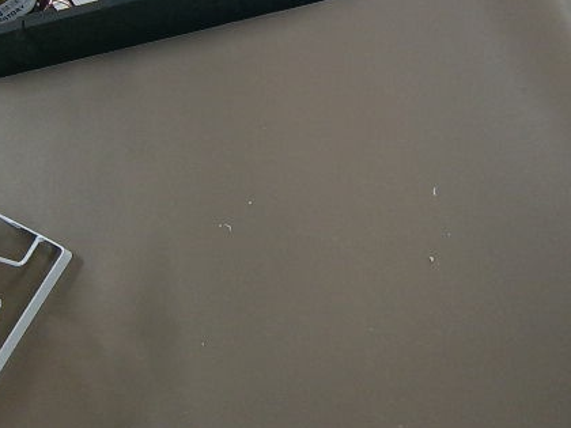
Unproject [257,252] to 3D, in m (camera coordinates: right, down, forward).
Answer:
(-0.022, 0.030, 0.495)

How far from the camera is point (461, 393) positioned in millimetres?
440

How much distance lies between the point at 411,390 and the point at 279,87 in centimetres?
26.8

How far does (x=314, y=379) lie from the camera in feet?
1.501

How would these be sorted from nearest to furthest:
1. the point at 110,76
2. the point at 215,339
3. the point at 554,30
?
the point at 215,339 → the point at 554,30 → the point at 110,76

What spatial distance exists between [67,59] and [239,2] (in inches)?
6.55

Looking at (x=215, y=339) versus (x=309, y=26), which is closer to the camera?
(x=215, y=339)

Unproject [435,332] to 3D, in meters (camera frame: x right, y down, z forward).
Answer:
(0.108, 0.085, 0.456)

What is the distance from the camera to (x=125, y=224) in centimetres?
51.8

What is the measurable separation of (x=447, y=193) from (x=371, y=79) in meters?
0.120

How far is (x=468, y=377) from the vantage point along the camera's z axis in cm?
44.3

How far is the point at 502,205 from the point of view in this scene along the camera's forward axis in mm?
479

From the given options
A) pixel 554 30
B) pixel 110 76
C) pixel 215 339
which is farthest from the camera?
pixel 110 76

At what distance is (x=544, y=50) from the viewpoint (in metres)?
0.518

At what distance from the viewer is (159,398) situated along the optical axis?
0.469m

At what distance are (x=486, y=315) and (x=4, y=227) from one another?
0.389 m

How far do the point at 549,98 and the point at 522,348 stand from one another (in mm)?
203

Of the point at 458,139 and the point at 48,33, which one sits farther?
the point at 48,33

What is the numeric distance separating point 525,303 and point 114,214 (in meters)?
0.326

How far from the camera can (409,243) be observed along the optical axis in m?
0.480

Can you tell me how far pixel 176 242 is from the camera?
0.507 m

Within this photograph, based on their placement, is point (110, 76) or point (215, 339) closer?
point (215, 339)

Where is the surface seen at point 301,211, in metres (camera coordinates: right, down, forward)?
(0.012, -0.002, 0.501)
